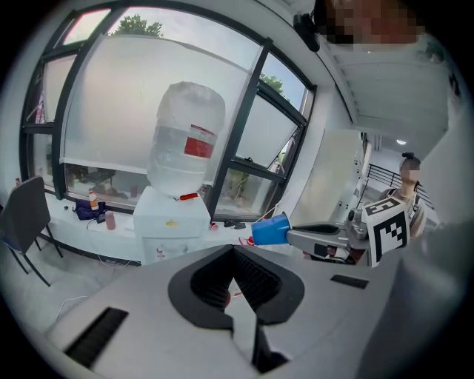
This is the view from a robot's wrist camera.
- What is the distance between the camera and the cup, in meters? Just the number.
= 0.203
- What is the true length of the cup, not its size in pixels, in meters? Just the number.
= 0.075
